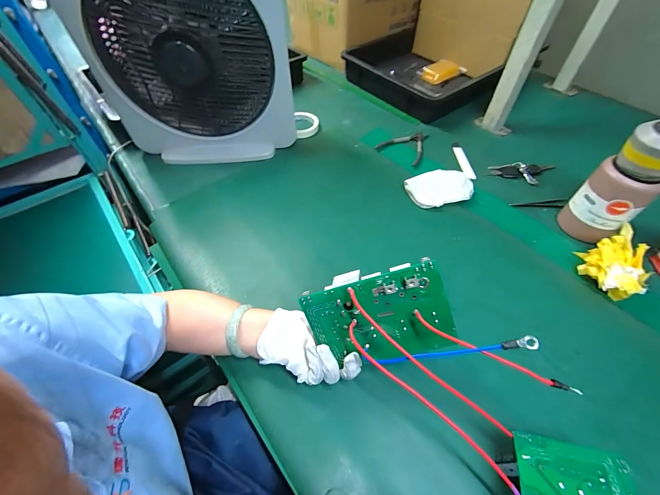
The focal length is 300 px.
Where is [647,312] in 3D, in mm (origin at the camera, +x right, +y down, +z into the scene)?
(486, 99, 457)

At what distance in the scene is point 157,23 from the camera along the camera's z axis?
1.611 ft

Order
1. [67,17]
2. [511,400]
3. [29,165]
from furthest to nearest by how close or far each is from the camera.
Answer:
[29,165] → [67,17] → [511,400]

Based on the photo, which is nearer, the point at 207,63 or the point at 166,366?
the point at 207,63

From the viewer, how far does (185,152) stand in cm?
68.9

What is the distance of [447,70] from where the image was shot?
0.946 meters

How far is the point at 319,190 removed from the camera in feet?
2.090

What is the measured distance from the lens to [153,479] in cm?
27.8

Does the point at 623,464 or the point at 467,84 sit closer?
the point at 623,464

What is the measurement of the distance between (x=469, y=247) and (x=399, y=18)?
0.814 metres

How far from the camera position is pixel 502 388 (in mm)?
395

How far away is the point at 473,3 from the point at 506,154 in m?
0.478

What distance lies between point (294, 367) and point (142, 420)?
0.161 metres

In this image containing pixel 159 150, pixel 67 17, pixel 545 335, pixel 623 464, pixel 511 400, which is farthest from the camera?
pixel 159 150

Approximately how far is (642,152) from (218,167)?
758 mm

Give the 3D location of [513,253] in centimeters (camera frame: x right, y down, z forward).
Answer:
(32.8, 1.1, 53.5)

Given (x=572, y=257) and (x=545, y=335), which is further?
(x=572, y=257)

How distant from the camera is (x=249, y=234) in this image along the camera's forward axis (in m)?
0.576

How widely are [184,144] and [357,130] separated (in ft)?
1.355

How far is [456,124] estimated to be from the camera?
79.7 centimetres

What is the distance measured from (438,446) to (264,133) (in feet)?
2.161

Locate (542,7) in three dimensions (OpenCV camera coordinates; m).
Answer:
(0.415, -0.468, 0.583)

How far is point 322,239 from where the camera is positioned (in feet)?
1.841
